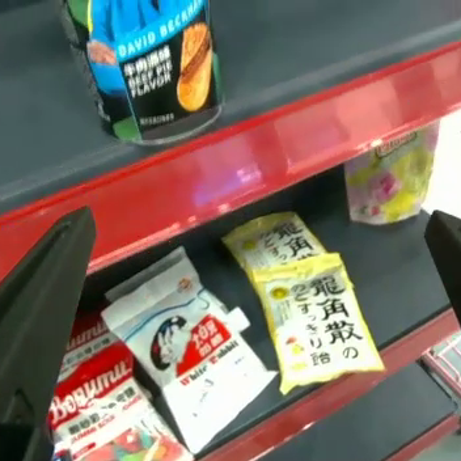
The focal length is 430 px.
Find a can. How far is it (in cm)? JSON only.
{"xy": [140, 39], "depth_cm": 17.3}
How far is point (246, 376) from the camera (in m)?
0.534
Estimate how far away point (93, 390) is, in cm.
51.0
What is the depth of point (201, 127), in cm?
20.8
